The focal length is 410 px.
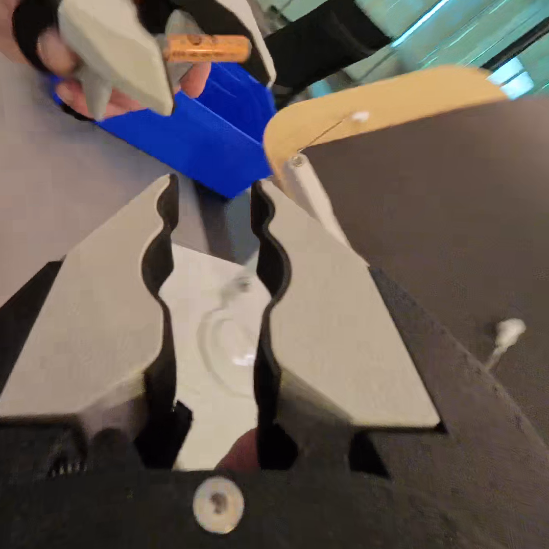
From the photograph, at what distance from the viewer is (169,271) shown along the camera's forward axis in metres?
0.108

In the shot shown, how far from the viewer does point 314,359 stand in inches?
3.02

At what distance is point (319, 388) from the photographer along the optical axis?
7.2 centimetres

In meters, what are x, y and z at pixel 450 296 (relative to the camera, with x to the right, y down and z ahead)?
(0.118, 0.013, 0.309)

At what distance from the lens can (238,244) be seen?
535 millimetres

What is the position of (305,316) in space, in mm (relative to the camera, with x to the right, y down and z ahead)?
(5, 8, 84)

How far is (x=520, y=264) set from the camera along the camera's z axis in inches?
12.82

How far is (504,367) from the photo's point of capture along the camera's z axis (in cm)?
29.4

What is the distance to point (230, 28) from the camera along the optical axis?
17.2cm

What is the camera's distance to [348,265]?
0.321ft

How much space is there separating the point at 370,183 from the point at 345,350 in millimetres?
282

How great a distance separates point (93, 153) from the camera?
16.18 inches

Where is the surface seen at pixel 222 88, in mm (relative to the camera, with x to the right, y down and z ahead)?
(-84, -299, 620)
